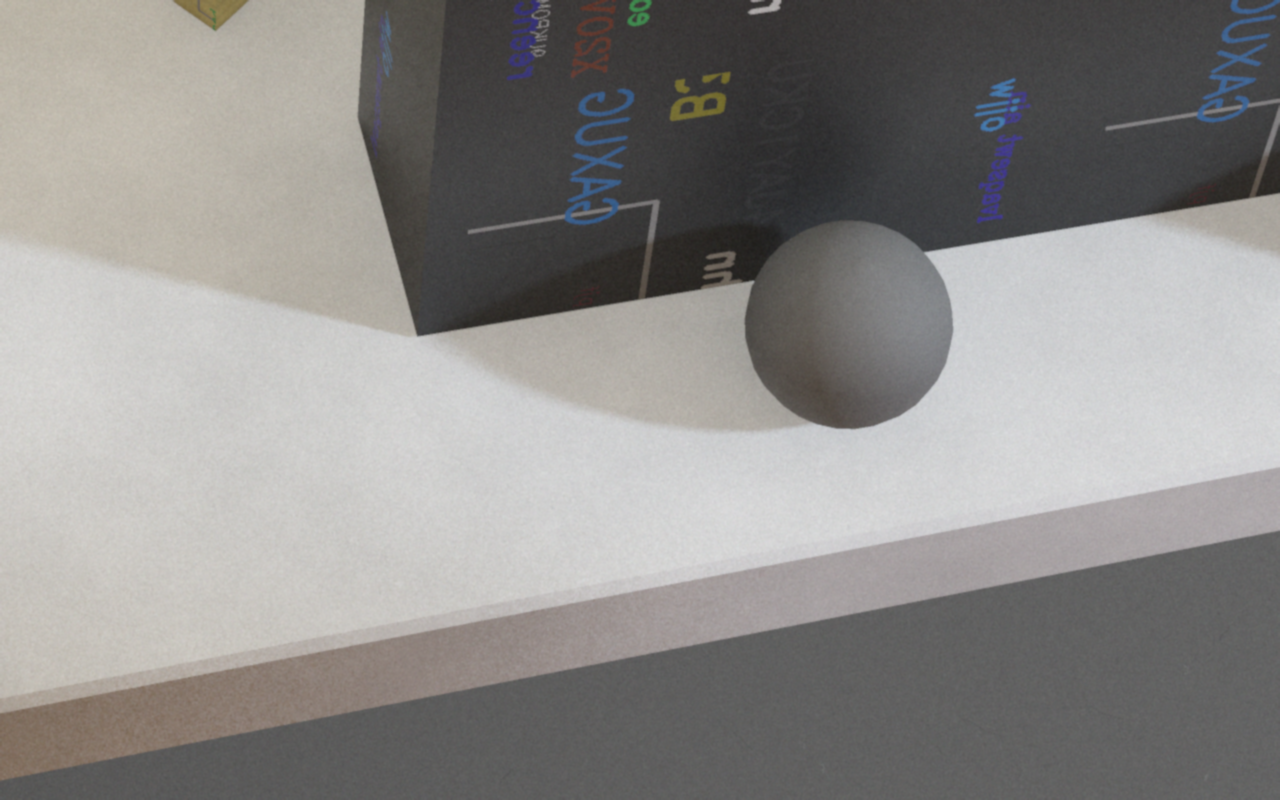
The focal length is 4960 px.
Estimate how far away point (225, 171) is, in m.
0.978
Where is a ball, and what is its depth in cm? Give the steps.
Pixel: (848, 324)
Opposite edges: (775, 251), (922, 397)
Size in pixels = sqrt((922 - 775)**2 + (397 - 251)**2) = 207 px
Actual size ~ 3.9 cm
Depth = focal length * actual size / size in pixels = 4960 * 3.9 / 207 = 93.4 cm
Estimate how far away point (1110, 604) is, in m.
1.914
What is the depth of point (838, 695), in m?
1.882
